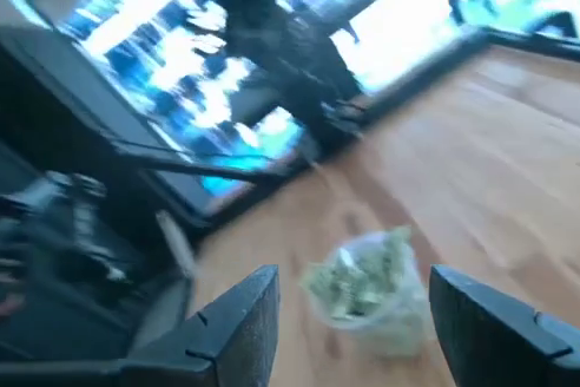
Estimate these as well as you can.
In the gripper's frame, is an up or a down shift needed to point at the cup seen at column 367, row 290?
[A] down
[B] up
[A]

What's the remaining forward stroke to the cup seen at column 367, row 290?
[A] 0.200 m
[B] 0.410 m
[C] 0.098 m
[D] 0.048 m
[A]

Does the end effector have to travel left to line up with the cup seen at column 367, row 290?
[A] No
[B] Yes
[A]

